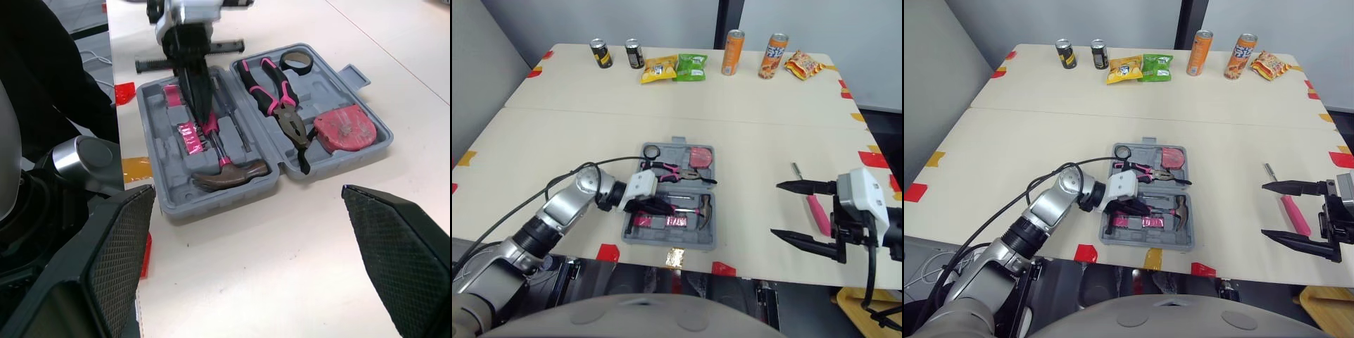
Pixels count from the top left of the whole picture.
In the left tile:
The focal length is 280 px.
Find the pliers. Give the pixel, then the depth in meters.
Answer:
(290, 121), 0.301 meters

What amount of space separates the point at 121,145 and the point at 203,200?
0.477 feet

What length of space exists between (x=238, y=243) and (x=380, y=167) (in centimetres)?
16.1

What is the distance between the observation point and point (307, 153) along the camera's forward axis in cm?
28.2

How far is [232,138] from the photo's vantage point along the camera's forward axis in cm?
29.5

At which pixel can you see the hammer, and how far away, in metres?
(229, 175), 0.264 metres

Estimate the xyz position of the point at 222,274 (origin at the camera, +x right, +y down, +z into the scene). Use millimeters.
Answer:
(-2, 88, 229)

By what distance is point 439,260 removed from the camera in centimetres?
6.0

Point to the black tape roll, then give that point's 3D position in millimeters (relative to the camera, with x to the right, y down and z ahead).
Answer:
[299, 61], at (98, -144, 366)

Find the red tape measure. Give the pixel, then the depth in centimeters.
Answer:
(345, 127), 28.4 centimeters

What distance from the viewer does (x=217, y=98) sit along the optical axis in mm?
338

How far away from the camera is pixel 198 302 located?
219 mm

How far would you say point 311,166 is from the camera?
0.262 m

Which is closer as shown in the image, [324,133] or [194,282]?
[194,282]

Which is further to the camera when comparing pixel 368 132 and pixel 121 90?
pixel 121 90

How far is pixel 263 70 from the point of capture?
0.360 metres

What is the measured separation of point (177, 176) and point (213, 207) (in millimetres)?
51

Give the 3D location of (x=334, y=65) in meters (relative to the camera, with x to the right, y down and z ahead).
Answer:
(0.149, -0.143, 0.376)

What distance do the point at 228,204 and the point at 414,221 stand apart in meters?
0.195

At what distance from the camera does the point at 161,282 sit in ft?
0.756

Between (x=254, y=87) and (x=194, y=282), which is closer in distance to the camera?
(x=194, y=282)
